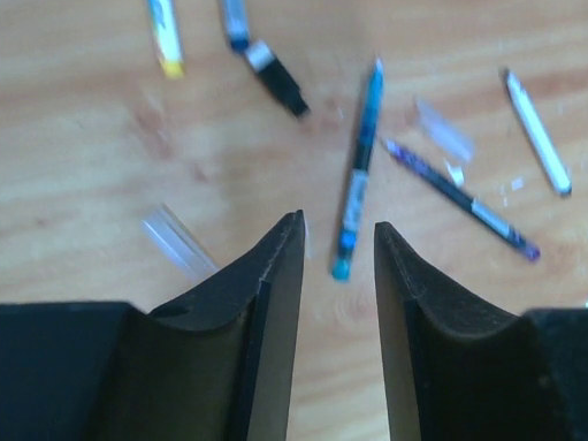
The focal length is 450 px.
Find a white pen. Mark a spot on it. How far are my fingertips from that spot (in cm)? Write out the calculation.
Where the fingertips would meet: at (337, 224), depth ≈ 14.9 cm
White pen: at (541, 141), depth ≈ 26.7 cm
Ahead = object depth − fingertip depth = 26.7 − 14.9 = 11.8 cm
Right of the fingertips ≈ 12.1 cm
Down from the fingertips ≈ -3.5 cm
Straight-line distance = √(ahead² + right² + down²) = √(11.8² + 12.1² + (-3.5)²) = 17.3 cm
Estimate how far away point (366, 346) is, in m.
0.259
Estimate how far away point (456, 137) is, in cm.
26.0
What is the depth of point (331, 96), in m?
0.243
